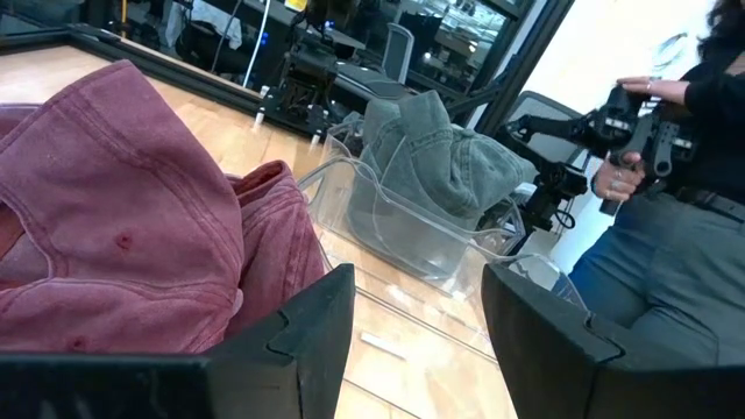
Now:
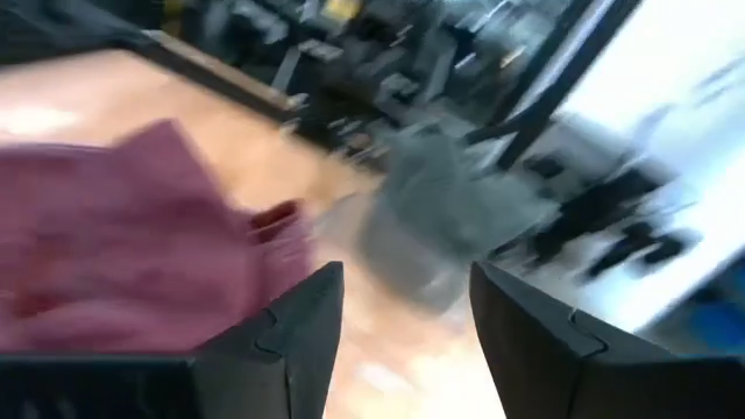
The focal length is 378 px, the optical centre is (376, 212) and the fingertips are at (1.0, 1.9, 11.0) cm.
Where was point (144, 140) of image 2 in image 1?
[94, 85]
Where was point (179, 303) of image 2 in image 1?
[163, 267]
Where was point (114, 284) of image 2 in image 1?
[87, 252]
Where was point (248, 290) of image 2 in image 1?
[240, 248]
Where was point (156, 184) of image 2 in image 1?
[115, 133]
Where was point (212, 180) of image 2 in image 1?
[185, 128]
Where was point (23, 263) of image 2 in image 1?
out of view
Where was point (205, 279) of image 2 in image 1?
[190, 238]
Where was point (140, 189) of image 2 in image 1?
[99, 141]
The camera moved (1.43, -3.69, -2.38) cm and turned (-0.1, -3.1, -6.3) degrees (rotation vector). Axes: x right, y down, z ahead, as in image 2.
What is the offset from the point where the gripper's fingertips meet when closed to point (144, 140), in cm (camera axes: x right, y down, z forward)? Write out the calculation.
In image 1: (94, 85)
Lens distortion: small
With the camera's turn undone = (94, 85) rotated by (0.1, 3.1, 6.3) degrees = (139, 61)
Disparity in y = 61 - 140 = -79 px
Pixels from centre = 61 - 212 = -151 px
Depth = (focal length × move down - pixels from centre × move ahead) / disparity = (378 × (-3.69) - (-151) × (-2.38)) / (-79) = (-1394.82 - 359.38) / (-79) = -1754.2 / (-79) = 22.2 cm
Right of the camera = (x - centre x) × depth / focal length = (144 - 376) × 22.2 / 378 = -13.6 cm
Down from the camera = (y - centre y) × depth / focal length = (140 - 212) × 22.2 / 378 = -4.2 cm
Offset = (right, down, depth) - fingertips = (-13.6, -4.2, 22.2) - (1.0, 1.9, 11.0) = (-14.6, -6.1, 11.2) cm
Between the fingers? no
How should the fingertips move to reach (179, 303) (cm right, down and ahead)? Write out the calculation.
In image 1: (163, 267)
Lens distortion: small
With the camera's turn undone = (163, 267) rotated by (0.1, 3.1, 6.3) degrees = (185, 243)
Disparity in y = 243 - 303 = -60 px
Pixels from centre = 243 - 212 = 31 px
Depth = (focal length × move down - pixels from centre × move ahead) / disparity = (378 × (-3.69) - 31 × (-2.38)) / (-60) = (-1394.82 - (-73.78)) / (-60) = -1321.04 / (-60) = 22.0 cm
Right of the camera = (x - centre x) × depth / focal length = (179 - 376) × 22.0 / 378 = -11.5 cm
Down from the camera = (y - centre y) × depth / focal length = (303 - 212) × 22.0 / 378 = 5.3 cm
Offset = (right, down, depth) - fingertips = (-11.5, 5.3, 22.0) - (1.0, 1.9, 11.0) = (-12.5, 3.4, 11.0) cm
Between the fingers? no
